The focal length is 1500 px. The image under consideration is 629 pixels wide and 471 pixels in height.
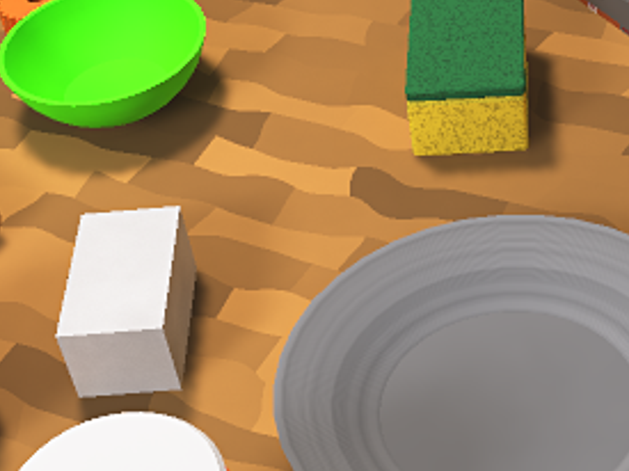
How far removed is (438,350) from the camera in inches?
24.34

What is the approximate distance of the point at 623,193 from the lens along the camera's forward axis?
0.679 m

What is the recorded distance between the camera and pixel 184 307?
64.9 centimetres

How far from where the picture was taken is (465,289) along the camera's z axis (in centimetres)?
63.5
